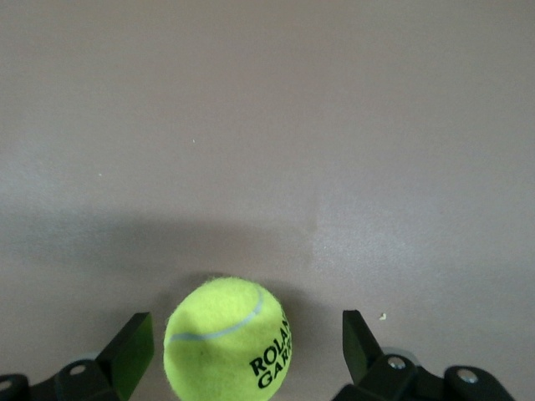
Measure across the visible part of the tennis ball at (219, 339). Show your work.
Actual span ≈ 6.3 cm
Edges: (165, 339), (291, 339)
Span in pixels = 291 − 165 = 126 px
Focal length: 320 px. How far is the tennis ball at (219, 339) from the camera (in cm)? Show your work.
Depth = focal length × actual span ÷ span in pixels = 320 × 6.3 ÷ 126 = 16.0 cm
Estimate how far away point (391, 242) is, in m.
0.216
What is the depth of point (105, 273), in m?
0.209
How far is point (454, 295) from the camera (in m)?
0.212
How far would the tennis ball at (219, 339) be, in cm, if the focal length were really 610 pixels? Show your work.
Depth = focal length × actual span ÷ span in pixels = 610 × 6.3 ÷ 126 = 30.5 cm
